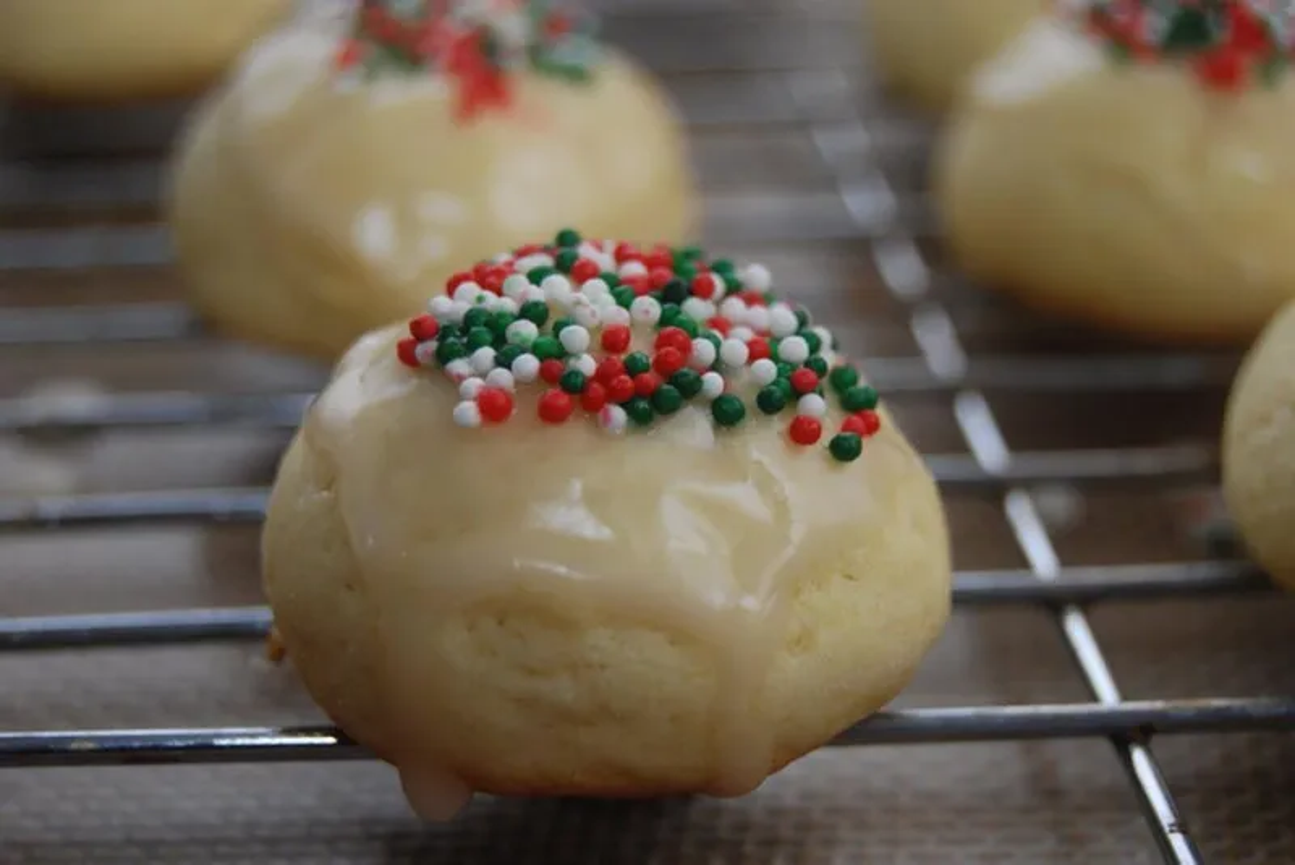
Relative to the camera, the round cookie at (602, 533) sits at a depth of 0.148 meters.
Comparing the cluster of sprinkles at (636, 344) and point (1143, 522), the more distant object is point (1143, 522).
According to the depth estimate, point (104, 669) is 0.181 meters from the camera.
